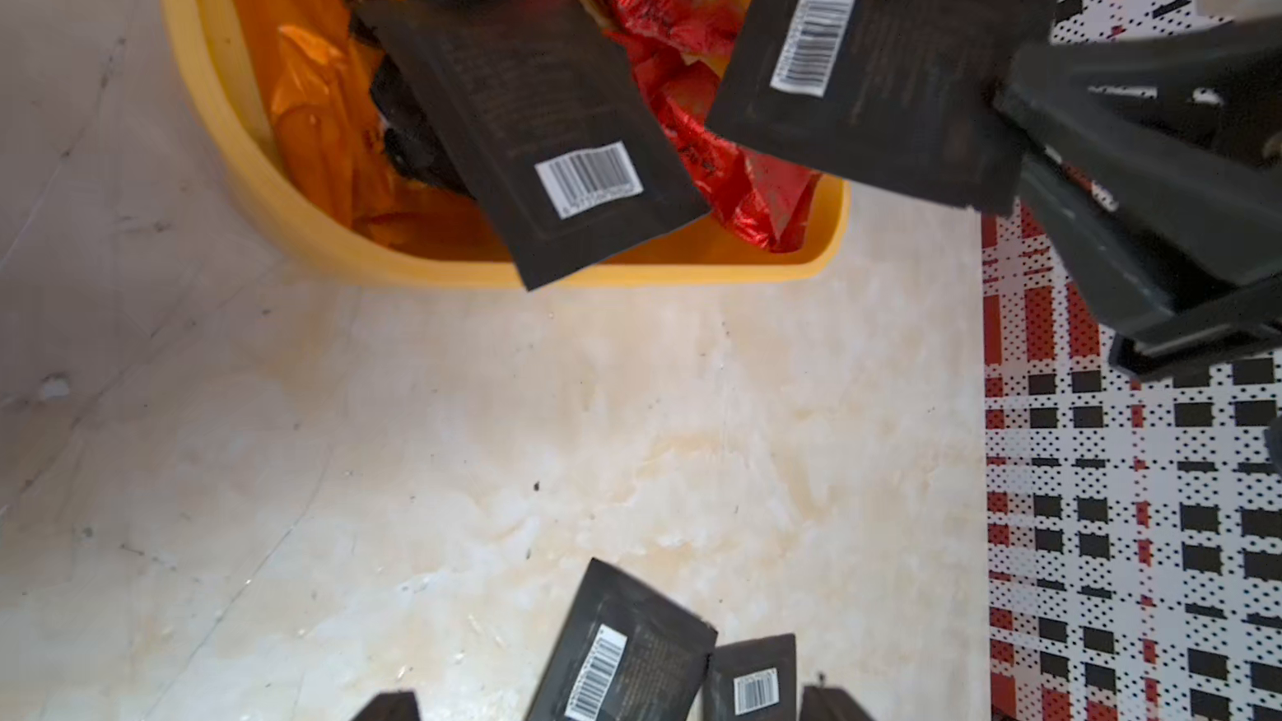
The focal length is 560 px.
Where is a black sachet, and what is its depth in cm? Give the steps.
Position in the image: (877, 87)
Endpoints: (745, 26), (994, 92)
Size in pixels = sqrt((994 - 745)^2 + (92 - 26)^2) = 258 px
Physical size: about 7.7 cm
Depth = focal length * physical size / size in pixels = 560 * 7.7 / 258 = 16.7 cm
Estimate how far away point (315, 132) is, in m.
0.166
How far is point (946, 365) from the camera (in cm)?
46.3
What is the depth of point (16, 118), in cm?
13.7
